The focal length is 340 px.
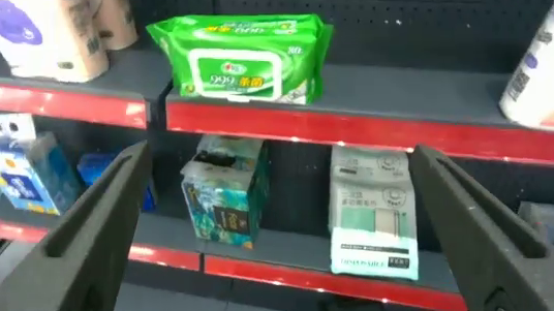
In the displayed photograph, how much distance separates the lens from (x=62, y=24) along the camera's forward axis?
43.8cm

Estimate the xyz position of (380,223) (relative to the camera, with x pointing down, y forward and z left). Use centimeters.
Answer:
(14.0, 70.2, -21.1)

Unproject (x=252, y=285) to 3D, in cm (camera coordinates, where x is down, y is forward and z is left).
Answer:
(39.4, 100.9, 7.4)

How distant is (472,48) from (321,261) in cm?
48.0

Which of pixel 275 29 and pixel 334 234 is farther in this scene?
pixel 334 234

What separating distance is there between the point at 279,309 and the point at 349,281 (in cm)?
37.1

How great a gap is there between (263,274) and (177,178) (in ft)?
1.162

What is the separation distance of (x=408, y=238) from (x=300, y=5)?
49.8 centimetres

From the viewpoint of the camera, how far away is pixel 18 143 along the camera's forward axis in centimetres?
68.8

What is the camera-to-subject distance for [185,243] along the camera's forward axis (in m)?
0.726

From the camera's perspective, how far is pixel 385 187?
75.0 cm

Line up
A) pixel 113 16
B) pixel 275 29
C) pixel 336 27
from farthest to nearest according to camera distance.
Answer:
pixel 336 27, pixel 113 16, pixel 275 29

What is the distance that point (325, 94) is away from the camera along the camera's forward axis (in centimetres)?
47.7

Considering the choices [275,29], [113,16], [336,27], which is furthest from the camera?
[336,27]

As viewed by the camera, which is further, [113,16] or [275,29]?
[113,16]

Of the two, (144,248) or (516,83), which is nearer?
(516,83)

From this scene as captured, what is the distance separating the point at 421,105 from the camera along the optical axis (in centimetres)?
45.9

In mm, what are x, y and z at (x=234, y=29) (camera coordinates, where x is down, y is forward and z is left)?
(-151, 413, 52)

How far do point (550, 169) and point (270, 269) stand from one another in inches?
25.62

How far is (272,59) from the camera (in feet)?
1.322

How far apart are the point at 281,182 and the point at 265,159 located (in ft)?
0.449

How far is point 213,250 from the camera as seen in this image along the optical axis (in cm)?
71.3

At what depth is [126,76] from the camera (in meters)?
0.501
